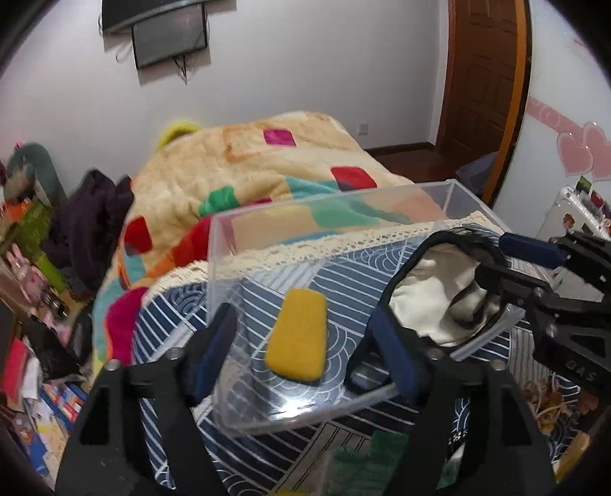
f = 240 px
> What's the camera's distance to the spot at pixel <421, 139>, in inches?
approximately 75.3 inches
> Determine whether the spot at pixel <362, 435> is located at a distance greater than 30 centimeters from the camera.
no
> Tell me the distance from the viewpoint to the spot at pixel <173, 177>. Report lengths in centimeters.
approximately 51.3 centimeters
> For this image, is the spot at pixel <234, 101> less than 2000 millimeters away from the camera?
yes
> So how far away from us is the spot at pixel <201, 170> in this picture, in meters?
approximately 0.525 meters
